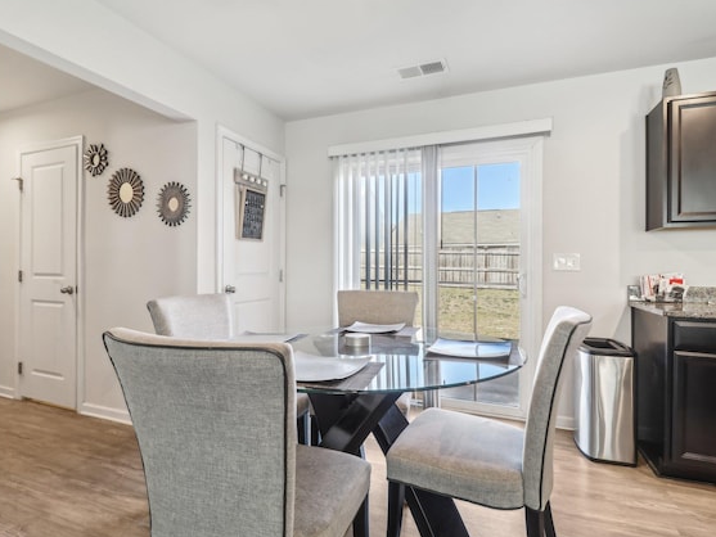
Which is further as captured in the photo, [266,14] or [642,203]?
[642,203]

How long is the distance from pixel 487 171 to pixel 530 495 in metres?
2.44

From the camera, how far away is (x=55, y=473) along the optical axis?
7.37 ft

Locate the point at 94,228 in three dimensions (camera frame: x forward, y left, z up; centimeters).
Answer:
(312, 203, 31)

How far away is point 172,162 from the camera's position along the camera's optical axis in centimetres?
282

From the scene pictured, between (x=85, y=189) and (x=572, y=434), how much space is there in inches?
160

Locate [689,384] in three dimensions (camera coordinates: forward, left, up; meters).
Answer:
(2.14, -1.76, -0.62)

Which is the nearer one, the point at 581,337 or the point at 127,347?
the point at 127,347

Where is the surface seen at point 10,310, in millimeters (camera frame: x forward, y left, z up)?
(3529, 3033, -365)

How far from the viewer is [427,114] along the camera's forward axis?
327 cm

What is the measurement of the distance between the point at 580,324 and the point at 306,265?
9.11 ft

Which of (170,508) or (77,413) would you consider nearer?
(170,508)

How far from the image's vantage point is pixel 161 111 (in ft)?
8.46

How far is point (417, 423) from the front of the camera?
1612 mm

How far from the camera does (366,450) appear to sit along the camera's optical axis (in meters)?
2.55

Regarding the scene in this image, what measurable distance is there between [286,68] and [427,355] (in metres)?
2.20

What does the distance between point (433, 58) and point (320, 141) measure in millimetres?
1330

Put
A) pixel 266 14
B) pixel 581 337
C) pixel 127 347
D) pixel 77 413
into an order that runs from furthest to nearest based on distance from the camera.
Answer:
1. pixel 77 413
2. pixel 266 14
3. pixel 581 337
4. pixel 127 347

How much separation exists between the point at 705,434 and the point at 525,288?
1.30 m

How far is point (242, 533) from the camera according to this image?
0.90m

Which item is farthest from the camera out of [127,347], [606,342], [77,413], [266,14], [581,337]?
[77,413]

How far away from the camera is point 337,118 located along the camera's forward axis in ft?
11.7

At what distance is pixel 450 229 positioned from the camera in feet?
10.6
